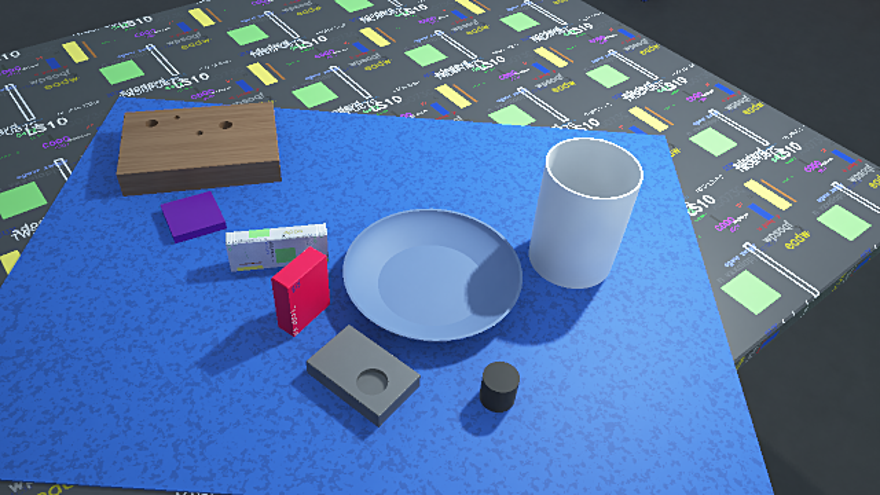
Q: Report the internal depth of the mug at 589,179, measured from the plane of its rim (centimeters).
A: 9.7
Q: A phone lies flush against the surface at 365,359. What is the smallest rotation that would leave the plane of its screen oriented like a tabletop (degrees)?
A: 0
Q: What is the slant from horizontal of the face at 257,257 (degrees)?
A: 90
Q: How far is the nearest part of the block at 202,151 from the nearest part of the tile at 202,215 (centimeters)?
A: 1.4
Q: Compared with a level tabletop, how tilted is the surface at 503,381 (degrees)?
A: 0
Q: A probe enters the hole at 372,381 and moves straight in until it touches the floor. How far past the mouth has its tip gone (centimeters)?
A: 0.5
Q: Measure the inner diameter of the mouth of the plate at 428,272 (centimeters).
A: 14.7
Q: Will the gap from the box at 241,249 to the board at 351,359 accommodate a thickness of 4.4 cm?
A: yes
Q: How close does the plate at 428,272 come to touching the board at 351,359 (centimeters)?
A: 1.2
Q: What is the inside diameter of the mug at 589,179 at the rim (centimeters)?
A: 7.5
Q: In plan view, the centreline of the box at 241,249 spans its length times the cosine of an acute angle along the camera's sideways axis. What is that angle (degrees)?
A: 11
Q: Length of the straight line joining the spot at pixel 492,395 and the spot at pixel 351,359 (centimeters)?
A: 11.0
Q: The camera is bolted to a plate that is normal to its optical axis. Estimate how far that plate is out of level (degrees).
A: 45
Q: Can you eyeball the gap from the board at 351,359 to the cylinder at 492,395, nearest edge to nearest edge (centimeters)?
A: 4.5
